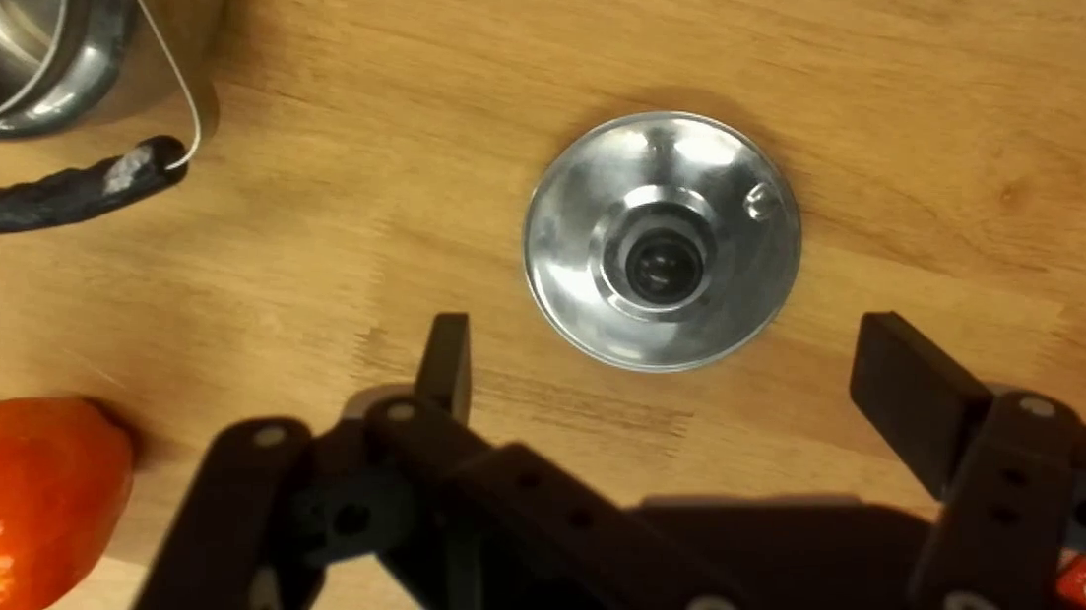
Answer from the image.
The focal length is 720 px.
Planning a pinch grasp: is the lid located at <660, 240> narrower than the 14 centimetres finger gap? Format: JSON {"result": true}
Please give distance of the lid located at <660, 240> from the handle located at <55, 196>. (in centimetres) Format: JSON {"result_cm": 18.6}
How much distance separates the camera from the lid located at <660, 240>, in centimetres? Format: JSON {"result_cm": 24.6}
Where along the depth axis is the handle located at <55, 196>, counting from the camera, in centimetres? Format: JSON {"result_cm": 21.1}
